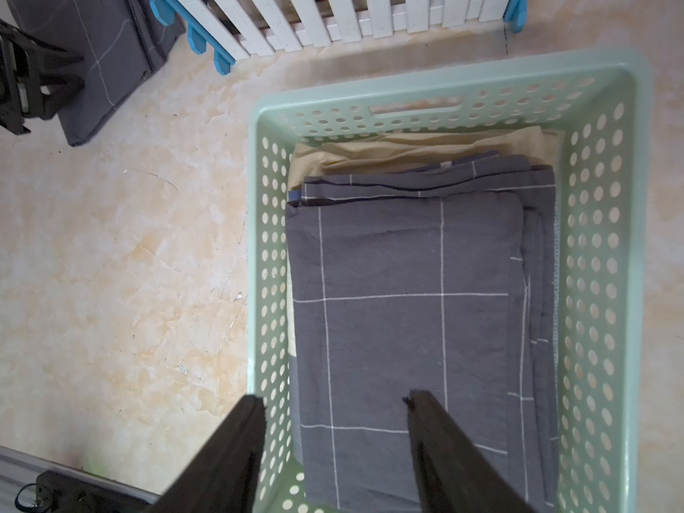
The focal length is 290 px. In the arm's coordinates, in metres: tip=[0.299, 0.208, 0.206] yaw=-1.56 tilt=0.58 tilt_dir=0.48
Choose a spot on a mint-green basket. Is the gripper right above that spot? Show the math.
Mint-green basket: at (582, 93)
Spot straight below the gripper: (379, 333)
Gap right in the image ~ 0.135 m
Gap up in the image ~ 0.157 m
Image right, in the arm's axes = (cos(yaw), sin(yaw)) = (cos(-1.56), sin(-1.56)) = (0.011, -1.000)
Image up, in the arm's axes = (-sin(yaw), cos(yaw)) = (1.000, 0.011)
Move = gap right * image right + gap up * image up = 0.135 * (0.011, -1.000) + 0.157 * (1.000, 0.011) = (0.158, -0.133) m
New position = tip + move = (0.299, 0.208) + (0.158, -0.133) = (0.457, 0.075) m
Length of the move = sqrt(0.158**2 + (-0.133)**2) = 0.207 m
Lined up (within 0.02 m)? 0.207 >= 0.02, so no
